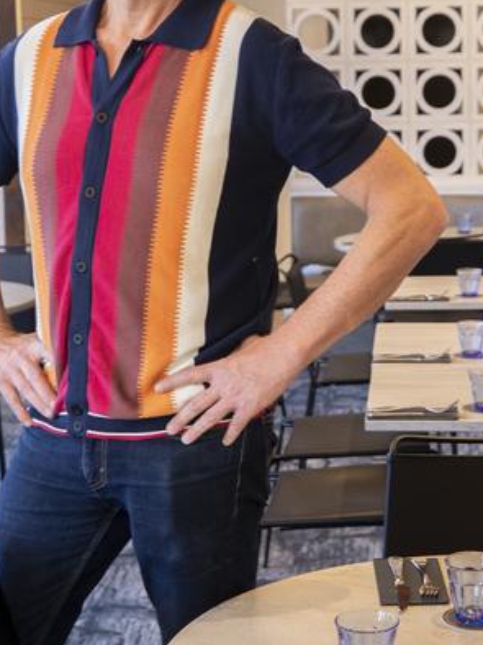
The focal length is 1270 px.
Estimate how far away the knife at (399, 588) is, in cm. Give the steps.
Opposite edges: (399, 558), (404, 610)
Physical size across the line of sight ≈ 7.3 cm
Apparent size = √((404 − 399)² + (610 − 558)²) = 52 px
Distance from the camera = focal length × physical size / apparent size = 1270 × 7.3 / 52 = 178.3 cm
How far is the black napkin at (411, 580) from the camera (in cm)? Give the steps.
Opposite edges: (376, 584), (446, 584)
Physical size across the line of sight ≈ 10.0 cm
Apparent size = 446 − 376 = 70 px
Distance from the camera = focal length × physical size / apparent size = 1270 × 10.0 / 70 = 181.4 cm
